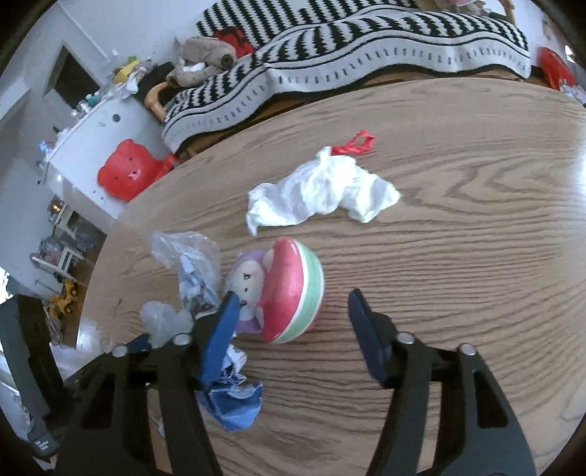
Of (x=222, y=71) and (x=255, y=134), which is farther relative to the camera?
(x=222, y=71)

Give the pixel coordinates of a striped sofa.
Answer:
(366, 37)

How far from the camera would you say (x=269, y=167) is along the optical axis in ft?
0.786

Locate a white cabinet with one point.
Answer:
(95,147)

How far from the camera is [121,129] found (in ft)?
3.246

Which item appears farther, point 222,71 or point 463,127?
point 222,71

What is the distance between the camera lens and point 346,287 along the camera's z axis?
13.7 cm

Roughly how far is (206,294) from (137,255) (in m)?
0.254

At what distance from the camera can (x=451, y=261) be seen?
0.113m

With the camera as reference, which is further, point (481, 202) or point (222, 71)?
point (222, 71)

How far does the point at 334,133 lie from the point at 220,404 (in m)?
0.257

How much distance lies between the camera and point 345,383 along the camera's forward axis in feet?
0.350

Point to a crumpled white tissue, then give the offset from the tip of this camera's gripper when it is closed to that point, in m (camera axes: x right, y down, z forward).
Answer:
[322,194], offset (0.019, -0.068, 0.027)

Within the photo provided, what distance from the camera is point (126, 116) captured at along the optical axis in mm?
1008

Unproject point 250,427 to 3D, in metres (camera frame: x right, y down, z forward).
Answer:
(-0.029, 0.127, 0.110)

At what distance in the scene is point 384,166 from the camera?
17.2cm

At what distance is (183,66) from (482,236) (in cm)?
129.8

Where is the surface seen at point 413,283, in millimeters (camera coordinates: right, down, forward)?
(71, 26, 119)

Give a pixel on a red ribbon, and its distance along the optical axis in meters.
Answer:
(355,145), 0.190 meters

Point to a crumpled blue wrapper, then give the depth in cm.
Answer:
(234, 403), 10.1 cm

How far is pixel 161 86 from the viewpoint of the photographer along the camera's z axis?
0.794 meters

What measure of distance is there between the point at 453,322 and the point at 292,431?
0.378 feet
